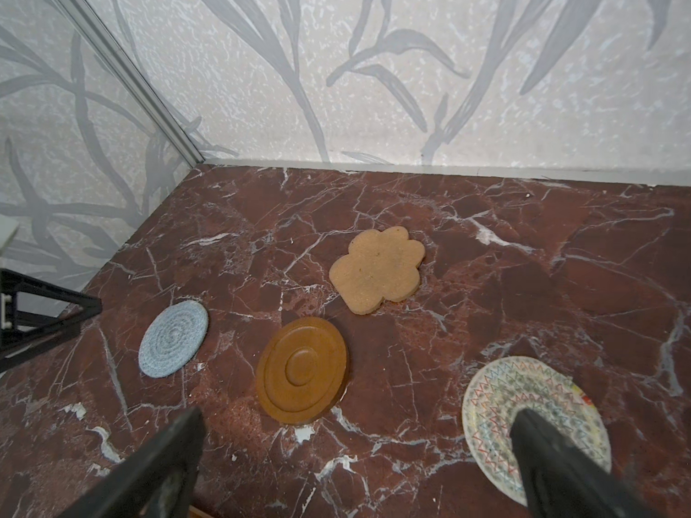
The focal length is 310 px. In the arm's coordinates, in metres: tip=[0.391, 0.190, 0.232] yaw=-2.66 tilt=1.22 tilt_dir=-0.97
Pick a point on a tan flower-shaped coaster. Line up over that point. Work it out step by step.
Tan flower-shaped coaster: pixel (372, 274)
Where the gripper would land: (434, 497)
Error right in the image ≈ -0.037 m
Error up in the image ≈ 0.211 m
Image right, in the arm's axes = (cos(yaw), sin(yaw)) = (cos(-2.66), sin(-2.66)) = (-0.886, -0.463)
Image up, in the arm's axes = (-sin(yaw), cos(yaw)) = (0.463, -0.886)
Move = error right · image right + error up · image up = -0.037 · (-0.886, -0.463) + 0.211 · (0.463, -0.886) = (0.130, -0.170) m
Goal = tip + move = (0.391, 0.190) + (0.130, -0.170) = (0.521, 0.020) m
Distance to move = √(0.130² + (-0.170)²) = 0.214 m
Lined up already (within 0.02 m)? 0.214 ≥ 0.02, so no
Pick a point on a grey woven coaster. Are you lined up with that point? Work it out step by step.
Grey woven coaster: pixel (177, 329)
Where the gripper would land: (434, 497)
Error right in the image ≈ -0.324 m
Error up in the image ≈ 0.189 m
Image right, in the arm's axes = (cos(yaw), sin(yaw)) = (cos(-2.66), sin(-2.66)) = (-0.886, -0.463)
Image up, in the arm's axes = (-sin(yaw), cos(yaw)) = (0.463, -0.886)
Move = error right · image right + error up · image up = -0.324 · (-0.886, -0.463) + 0.189 · (0.463, -0.886) = (0.375, -0.017) m
Goal = tip + move = (0.391, 0.190) + (0.375, -0.017) = (0.766, 0.173) m
Distance to move = √(0.375² + (-0.017)²) = 0.375 m
Lined up (within 0.02 m)? 0.375 ≥ 0.02, so no
